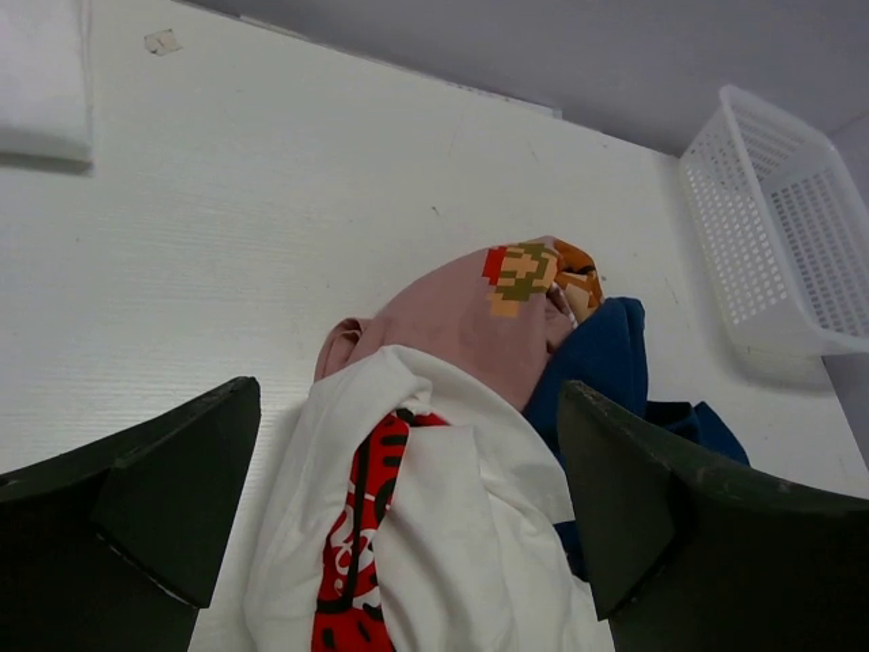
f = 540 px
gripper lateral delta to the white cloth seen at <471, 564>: right 3 cm
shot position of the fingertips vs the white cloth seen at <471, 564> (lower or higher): higher
